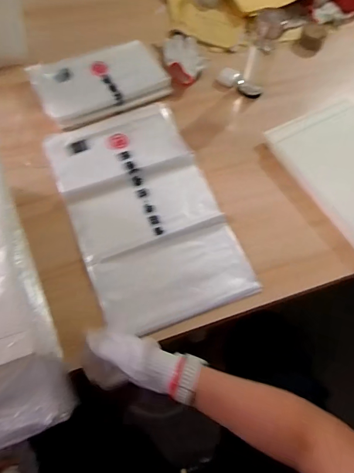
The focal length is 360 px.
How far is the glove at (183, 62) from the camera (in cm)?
94.0
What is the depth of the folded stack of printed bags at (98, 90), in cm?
88.6
